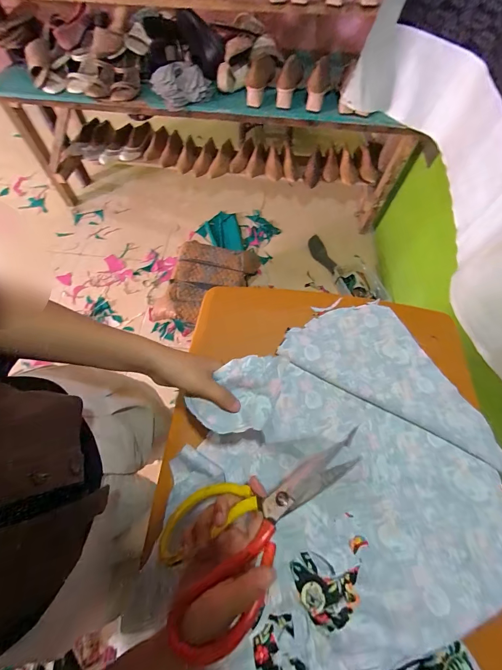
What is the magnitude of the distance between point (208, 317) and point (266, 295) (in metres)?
0.12

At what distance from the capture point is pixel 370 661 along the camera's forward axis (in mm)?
421

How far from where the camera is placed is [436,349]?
54.4 centimetres

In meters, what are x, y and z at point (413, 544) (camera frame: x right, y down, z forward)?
(0.214, 0.261, 0.461)

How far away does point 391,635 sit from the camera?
418 millimetres

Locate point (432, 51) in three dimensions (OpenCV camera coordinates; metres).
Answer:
(0.492, -0.773, 0.684)

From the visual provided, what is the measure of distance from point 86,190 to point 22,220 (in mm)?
353

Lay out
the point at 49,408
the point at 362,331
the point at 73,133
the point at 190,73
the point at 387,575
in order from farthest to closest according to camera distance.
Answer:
the point at 73,133, the point at 190,73, the point at 362,331, the point at 387,575, the point at 49,408

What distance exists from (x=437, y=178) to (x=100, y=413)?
1.20 meters

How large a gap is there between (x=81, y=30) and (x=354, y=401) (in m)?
1.47

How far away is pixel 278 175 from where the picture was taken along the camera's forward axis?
129.3 cm

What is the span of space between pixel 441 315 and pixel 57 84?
53.72 inches

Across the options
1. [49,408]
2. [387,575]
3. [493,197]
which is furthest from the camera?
[493,197]

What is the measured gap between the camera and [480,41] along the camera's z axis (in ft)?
2.09

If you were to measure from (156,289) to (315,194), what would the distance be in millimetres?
925

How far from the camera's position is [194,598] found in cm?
30.3

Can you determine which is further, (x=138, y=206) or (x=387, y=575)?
(x=138, y=206)

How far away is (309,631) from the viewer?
42.9cm

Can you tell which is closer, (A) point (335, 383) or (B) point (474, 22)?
(A) point (335, 383)

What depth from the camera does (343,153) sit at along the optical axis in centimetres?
126.7

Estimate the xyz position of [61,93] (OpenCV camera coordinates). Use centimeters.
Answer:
(-65.6, -84.1, 90.5)

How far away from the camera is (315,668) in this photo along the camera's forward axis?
1.384 feet

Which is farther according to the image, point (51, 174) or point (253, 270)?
point (51, 174)
